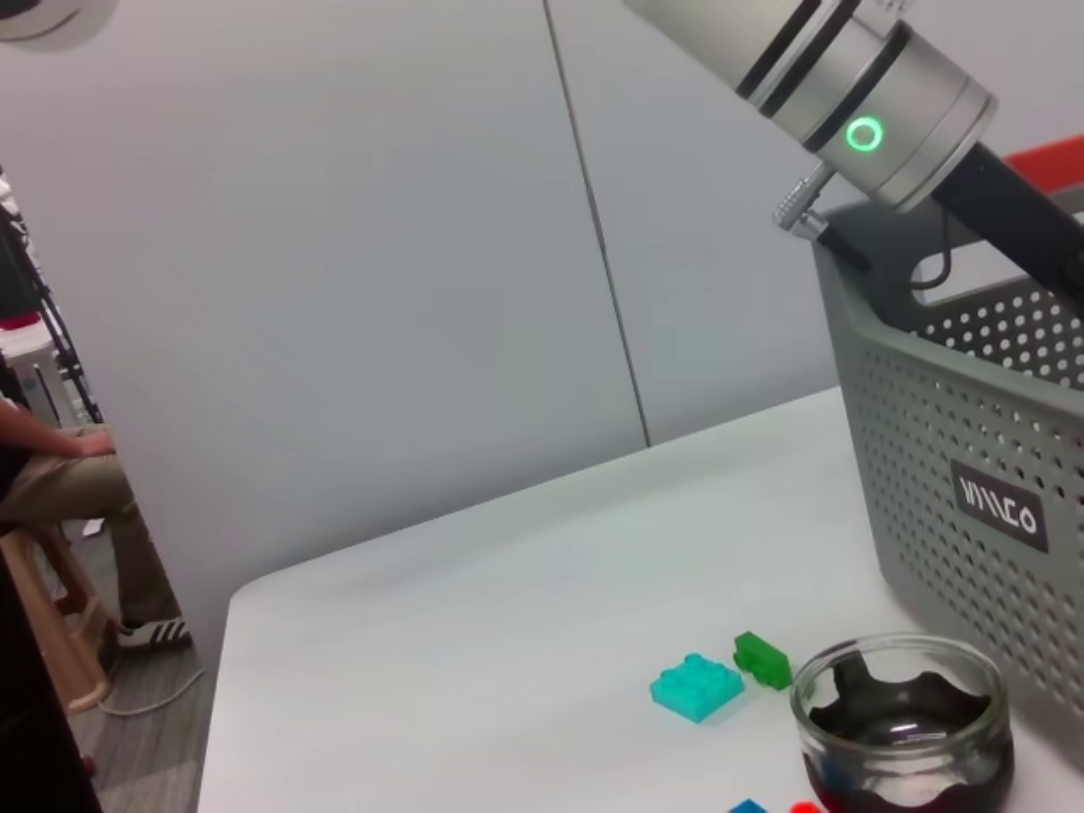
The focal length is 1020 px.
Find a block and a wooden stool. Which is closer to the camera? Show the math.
Block: pixel (695, 690), depth: about 48.7 cm
Wooden stool: pixel (70, 647), depth: about 247.9 cm
Comparison: 48.7 < 247.9
Closer to the camera: block
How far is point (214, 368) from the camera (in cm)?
80.0
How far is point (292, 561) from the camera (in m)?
0.85
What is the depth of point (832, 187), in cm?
86.3
